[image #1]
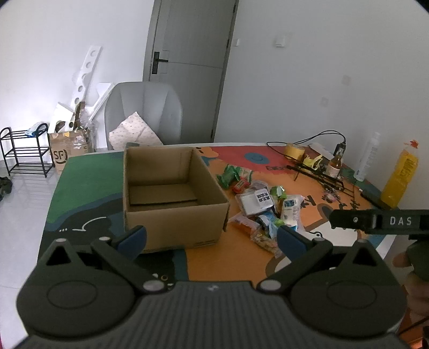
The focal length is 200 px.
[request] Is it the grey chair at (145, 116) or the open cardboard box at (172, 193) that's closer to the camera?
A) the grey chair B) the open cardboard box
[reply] B) the open cardboard box
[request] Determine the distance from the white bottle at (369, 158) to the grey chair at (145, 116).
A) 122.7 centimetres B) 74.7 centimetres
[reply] A) 122.7 centimetres
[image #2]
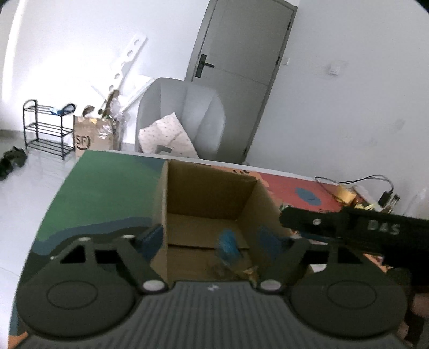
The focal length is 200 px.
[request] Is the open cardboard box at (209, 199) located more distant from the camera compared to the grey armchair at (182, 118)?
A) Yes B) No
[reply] B) No
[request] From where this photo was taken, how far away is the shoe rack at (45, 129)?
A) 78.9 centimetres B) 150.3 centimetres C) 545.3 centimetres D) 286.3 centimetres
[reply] B) 150.3 centimetres
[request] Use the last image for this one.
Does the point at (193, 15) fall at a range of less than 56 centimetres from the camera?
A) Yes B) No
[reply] B) No
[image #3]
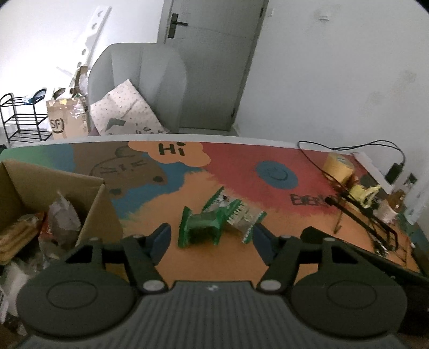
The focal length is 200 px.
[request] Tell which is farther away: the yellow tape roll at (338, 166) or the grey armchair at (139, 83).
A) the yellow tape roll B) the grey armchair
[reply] B) the grey armchair
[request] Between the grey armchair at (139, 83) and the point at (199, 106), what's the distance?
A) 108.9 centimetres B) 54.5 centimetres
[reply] A) 108.9 centimetres
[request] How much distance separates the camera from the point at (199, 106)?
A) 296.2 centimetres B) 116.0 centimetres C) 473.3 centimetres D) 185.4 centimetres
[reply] D) 185.4 centimetres
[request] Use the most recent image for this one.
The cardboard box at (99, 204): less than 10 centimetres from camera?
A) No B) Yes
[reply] A) No
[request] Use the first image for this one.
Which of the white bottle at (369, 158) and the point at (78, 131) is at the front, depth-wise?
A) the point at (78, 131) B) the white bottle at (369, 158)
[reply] B) the white bottle at (369, 158)
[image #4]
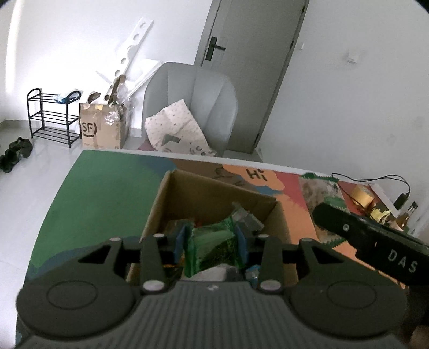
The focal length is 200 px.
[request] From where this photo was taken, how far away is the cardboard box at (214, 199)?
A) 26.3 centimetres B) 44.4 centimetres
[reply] A) 26.3 centimetres
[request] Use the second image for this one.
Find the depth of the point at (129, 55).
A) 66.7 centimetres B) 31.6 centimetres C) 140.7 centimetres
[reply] C) 140.7 centimetres
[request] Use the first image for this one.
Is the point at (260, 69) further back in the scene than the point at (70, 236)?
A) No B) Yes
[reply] B) Yes
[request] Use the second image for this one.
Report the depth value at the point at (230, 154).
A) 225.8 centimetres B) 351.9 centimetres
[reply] A) 225.8 centimetres
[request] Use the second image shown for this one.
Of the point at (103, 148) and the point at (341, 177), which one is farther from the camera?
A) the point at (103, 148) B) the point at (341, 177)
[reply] A) the point at (103, 148)
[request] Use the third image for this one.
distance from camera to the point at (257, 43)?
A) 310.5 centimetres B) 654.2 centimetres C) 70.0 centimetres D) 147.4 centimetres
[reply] D) 147.4 centimetres
